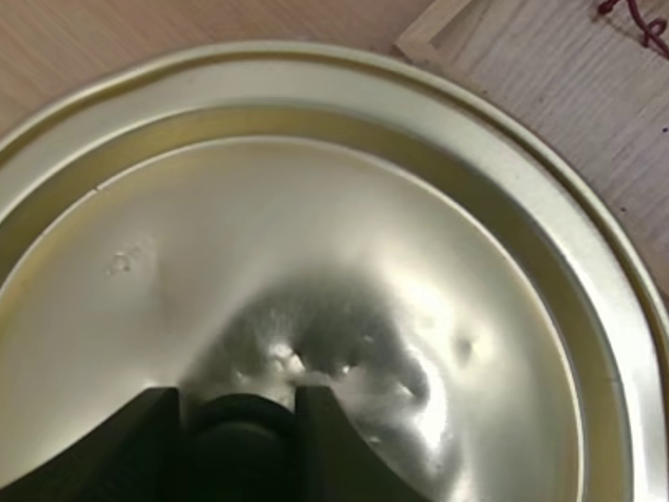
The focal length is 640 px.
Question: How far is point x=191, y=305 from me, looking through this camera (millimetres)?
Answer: Point x=191, y=305 sits about 136 mm away.

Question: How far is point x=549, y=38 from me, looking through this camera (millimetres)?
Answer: Point x=549, y=38 sits about 218 mm away.

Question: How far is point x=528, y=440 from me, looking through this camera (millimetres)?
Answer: Point x=528, y=440 sits about 133 mm away.

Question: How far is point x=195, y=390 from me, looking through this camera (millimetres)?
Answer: Point x=195, y=390 sits about 134 mm away.

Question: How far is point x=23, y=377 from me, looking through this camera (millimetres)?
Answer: Point x=23, y=377 sits about 138 mm away.

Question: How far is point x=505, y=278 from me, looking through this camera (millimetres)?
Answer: Point x=505, y=278 sits about 135 mm away.

